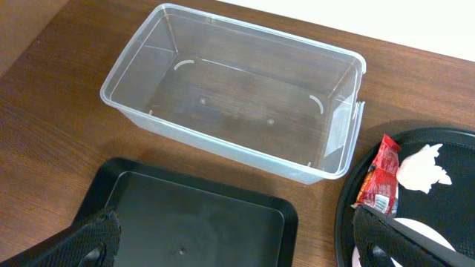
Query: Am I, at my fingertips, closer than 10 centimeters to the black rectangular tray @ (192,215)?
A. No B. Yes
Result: A. No
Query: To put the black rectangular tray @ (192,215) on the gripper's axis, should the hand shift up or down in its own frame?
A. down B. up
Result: A. down
